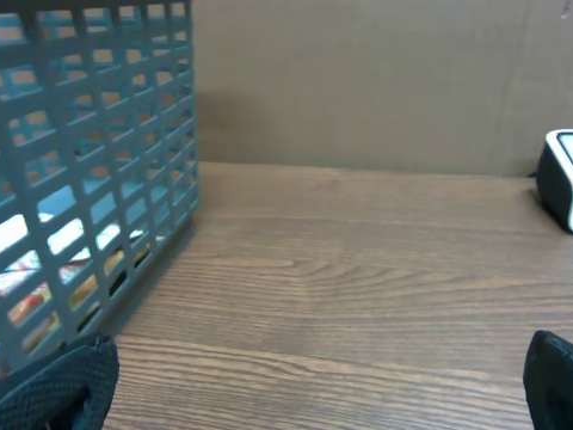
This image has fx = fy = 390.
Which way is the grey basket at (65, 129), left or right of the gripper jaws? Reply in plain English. Relative to the end effector, the grey basket at (65, 129) falls on the left.
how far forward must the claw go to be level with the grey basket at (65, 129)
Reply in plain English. Counting only the direction the gripper points, the grey basket at (65, 129) is ahead of the jaw tips by 13.7 centimetres.
